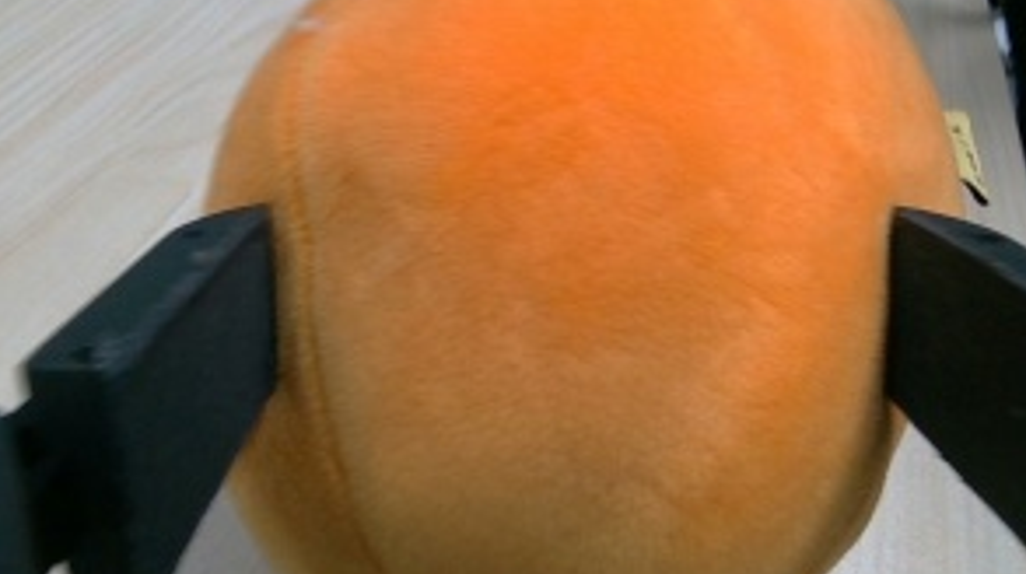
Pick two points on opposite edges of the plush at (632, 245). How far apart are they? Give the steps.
Actual size ≈ 7.0 cm
Opposite edges: (278, 245), (884, 245)
Size in the image = 884 − 278 = 606 px
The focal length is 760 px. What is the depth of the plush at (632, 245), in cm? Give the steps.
Distance = focal length × actual size / size in the image = 760 × 7.0 / 606 = 8.8 cm
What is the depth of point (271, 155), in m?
0.09
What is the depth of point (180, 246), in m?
0.08
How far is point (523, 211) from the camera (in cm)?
8.2
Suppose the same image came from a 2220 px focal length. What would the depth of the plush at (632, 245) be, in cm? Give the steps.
Distance = focal length × actual size / size in the image = 2220 × 7.0 / 606 = 25.6 cm
